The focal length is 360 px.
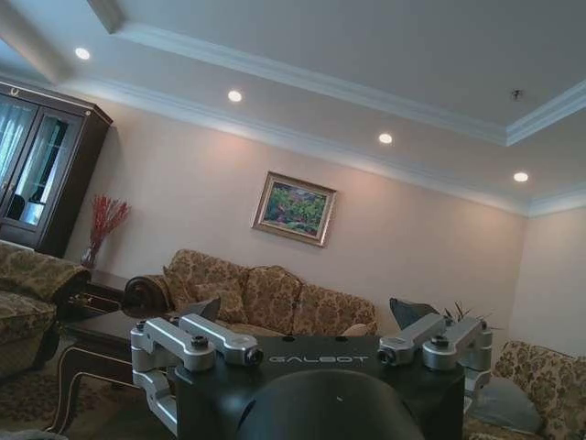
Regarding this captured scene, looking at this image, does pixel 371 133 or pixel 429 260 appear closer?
pixel 371 133

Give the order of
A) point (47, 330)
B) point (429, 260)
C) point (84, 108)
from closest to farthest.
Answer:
point (47, 330)
point (84, 108)
point (429, 260)

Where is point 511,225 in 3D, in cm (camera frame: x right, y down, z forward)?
(259.9, 2.6, 419.0)

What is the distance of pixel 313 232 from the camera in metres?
4.02

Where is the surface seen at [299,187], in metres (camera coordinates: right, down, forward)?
(0.106, -0.400, 4.066)

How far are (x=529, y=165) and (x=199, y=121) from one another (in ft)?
11.39

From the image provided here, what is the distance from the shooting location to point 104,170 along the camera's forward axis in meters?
3.93

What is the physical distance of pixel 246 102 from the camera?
3715mm

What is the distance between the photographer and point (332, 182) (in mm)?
4115

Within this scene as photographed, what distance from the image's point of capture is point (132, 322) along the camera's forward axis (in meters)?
1.92

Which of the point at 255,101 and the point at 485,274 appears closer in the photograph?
the point at 255,101

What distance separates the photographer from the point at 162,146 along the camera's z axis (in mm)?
4026

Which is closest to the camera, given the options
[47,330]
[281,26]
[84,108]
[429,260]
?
[47,330]

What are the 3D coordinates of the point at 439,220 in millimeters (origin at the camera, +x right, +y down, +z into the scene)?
(1729, -28, 4139)

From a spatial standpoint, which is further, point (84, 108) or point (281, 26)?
point (84, 108)

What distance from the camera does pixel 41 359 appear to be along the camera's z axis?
2264 millimetres

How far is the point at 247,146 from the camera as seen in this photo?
13.457 feet

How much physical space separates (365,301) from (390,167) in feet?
5.22

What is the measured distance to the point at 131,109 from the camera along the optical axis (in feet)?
13.30

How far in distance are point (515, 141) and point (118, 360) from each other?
3365 millimetres

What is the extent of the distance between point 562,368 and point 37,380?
10.729 feet

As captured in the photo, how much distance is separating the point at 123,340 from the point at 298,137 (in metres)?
3.05

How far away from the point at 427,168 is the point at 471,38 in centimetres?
201.8
